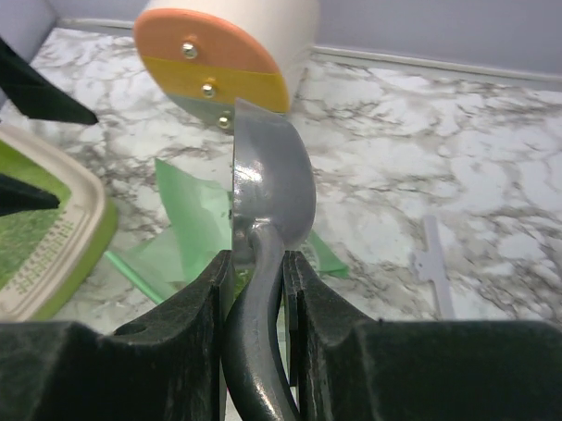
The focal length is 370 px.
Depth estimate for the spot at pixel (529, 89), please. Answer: roughly 0.589 metres
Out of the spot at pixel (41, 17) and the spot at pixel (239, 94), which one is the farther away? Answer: the spot at pixel (41, 17)
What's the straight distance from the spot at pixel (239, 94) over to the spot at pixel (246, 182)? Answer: roughly 0.405 metres
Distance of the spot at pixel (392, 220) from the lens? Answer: roughly 0.549 metres
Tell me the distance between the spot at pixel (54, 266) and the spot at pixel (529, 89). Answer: roughly 0.786 metres
